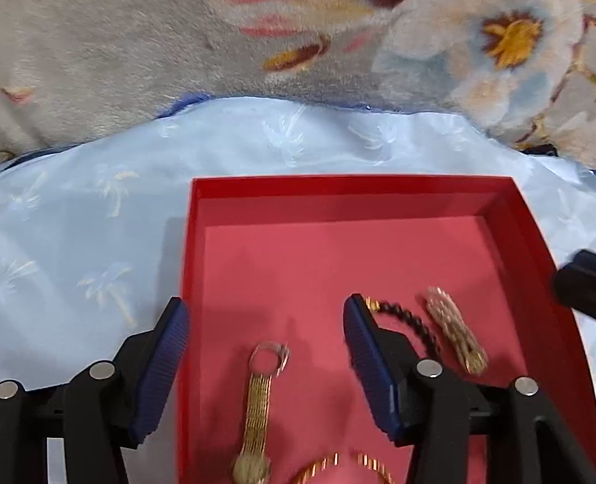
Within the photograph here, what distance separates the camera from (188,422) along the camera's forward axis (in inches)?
5.61

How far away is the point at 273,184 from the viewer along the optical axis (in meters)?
0.217

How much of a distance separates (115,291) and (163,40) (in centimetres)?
19.3

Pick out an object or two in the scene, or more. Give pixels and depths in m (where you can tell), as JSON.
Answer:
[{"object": "small ring", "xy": [270, 355]}, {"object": "red tray", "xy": [517, 206], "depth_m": 0.231}, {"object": "light blue sheet", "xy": [39, 240], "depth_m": 0.217}, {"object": "gold watch", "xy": [255, 415], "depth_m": 0.173}]

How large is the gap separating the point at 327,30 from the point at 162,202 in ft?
0.613

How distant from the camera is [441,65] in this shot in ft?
0.847

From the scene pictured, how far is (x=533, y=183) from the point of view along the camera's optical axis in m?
0.299

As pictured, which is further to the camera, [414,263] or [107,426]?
[414,263]

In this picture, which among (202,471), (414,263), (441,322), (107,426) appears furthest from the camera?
(414,263)

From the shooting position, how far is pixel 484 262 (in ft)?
0.816

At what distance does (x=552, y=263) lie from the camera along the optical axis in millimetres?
197

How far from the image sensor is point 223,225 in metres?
0.242

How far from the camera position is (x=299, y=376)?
193 millimetres

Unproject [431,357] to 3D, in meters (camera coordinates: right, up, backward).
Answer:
(0.087, -0.075, -0.205)

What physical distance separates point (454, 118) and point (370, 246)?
161 mm

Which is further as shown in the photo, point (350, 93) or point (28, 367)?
point (350, 93)

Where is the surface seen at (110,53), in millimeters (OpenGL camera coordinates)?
(-148, 150, -218)

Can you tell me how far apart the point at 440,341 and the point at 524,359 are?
0.250ft
